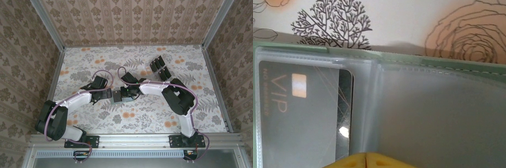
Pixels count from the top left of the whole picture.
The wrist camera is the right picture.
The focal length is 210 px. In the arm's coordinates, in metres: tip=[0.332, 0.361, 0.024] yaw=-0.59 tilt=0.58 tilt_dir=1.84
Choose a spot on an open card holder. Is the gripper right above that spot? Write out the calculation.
Open card holder: pixel (421, 108)
Spot straight below the gripper: (373, 155)
Gap right in the image ~ 0.022 m
Gap up in the image ~ 0.024 m
Image right, in the arm's axes = (cos(yaw), sin(yaw)) = (cos(-0.59), sin(-0.59)) = (0.831, -0.556)
Image up, in the arm's axes = (-sin(yaw), cos(yaw)) = (0.556, 0.831)
Move = gap right * image right + gap up * image up = 0.022 * (0.831, -0.556) + 0.024 * (0.556, 0.831) = (0.032, 0.008) m
Target = tip + move = (0.332, 0.361) + (0.032, 0.008) = (0.364, 0.369) m
Distance to move = sqrt(0.032**2 + 0.008**2) = 0.033 m
Lined up (within 0.02 m)? 0.033 >= 0.02, so no
